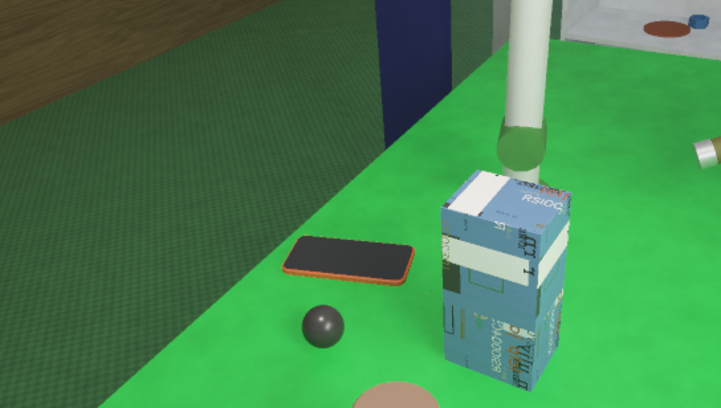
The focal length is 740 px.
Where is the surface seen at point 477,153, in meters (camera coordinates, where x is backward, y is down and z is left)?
(-1.042, -0.072, -0.167)

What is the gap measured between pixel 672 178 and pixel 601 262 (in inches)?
8.49

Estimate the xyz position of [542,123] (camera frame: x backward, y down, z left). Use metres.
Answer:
(-0.851, -0.093, -0.212)

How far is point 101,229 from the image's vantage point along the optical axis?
2.233m

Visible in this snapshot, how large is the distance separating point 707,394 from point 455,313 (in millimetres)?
232

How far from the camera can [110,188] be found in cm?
243.9

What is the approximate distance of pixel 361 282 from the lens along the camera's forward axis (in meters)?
0.818

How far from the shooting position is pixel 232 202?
2.308 meters

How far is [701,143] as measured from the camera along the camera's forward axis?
0.786m

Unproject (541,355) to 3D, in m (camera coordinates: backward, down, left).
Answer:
(-0.663, 0.137, -0.163)

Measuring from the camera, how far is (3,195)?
245.9 cm

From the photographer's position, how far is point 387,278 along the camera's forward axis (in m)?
0.806

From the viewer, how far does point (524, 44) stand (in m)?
0.775

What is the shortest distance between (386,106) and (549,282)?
1368 millimetres

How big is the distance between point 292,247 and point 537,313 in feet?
1.170

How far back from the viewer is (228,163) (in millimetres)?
2521

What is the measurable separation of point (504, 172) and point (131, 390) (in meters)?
0.476
